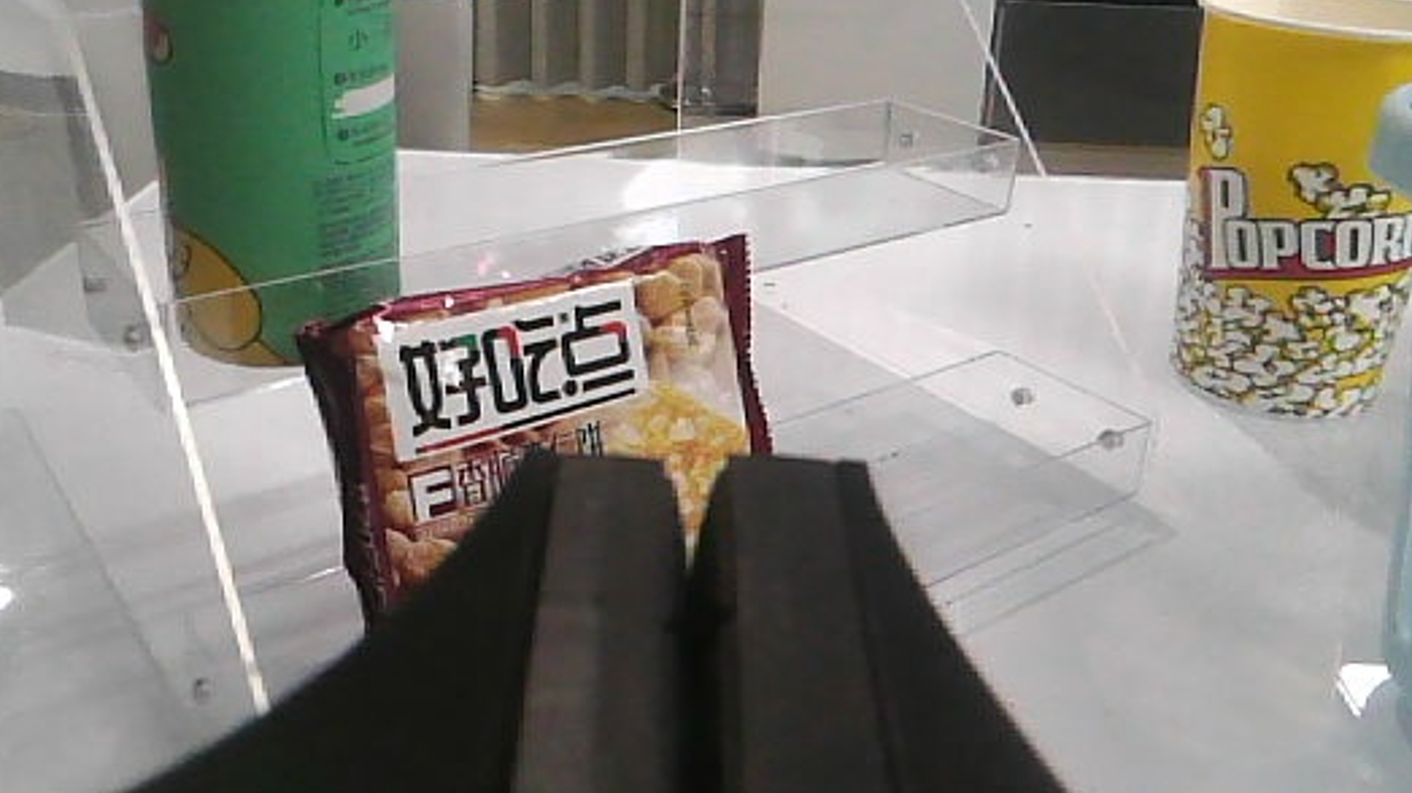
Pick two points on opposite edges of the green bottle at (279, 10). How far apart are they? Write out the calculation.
Physical span ≈ 6.3 cm
Edge pixels: (145, 20), (390, 3)
Apparent span = sqrt((390 - 145)^2 + (20 - 3)^2) = 246 px
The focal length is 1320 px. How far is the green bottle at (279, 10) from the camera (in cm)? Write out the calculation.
Depth = focal length * physical span / apparent span = 1320 * 6.3 / 246 = 33.8 cm
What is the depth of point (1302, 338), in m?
0.57
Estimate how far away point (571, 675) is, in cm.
8.2
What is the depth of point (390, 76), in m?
0.38
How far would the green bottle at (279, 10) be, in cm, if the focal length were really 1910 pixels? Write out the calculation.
Depth = focal length * physical span / apparent span = 1910 * 6.3 / 246 = 48.9 cm
